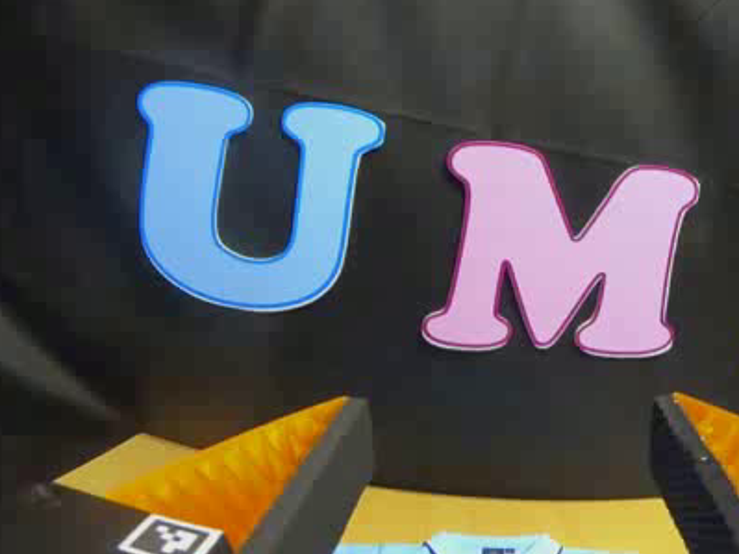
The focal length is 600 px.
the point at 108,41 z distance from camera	748 millimetres
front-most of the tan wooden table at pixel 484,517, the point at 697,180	The point at 697,180
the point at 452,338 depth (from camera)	792 millimetres
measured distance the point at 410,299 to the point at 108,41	588 millimetres
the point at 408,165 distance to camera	745 millimetres
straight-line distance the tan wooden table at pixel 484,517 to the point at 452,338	340 millimetres
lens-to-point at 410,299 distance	786 millimetres
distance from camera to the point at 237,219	777 millimetres
